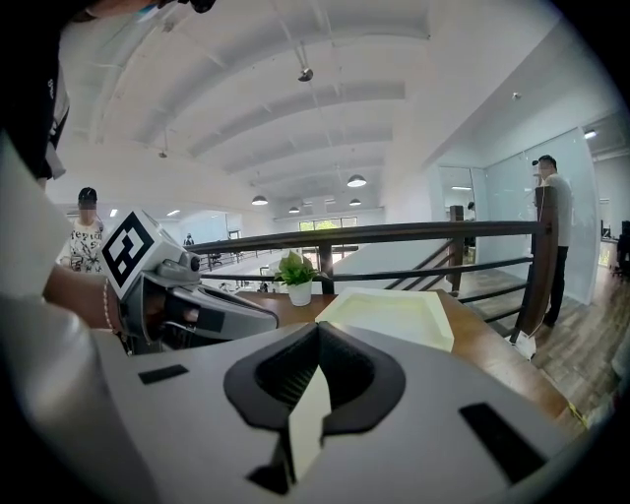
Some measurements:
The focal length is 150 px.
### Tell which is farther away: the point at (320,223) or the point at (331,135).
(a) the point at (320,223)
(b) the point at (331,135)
a

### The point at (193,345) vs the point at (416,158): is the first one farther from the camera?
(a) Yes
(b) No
b

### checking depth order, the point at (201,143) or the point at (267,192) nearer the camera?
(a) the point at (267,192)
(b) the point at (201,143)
b

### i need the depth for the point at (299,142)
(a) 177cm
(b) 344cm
b

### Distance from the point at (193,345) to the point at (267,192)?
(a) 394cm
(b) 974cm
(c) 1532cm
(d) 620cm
d

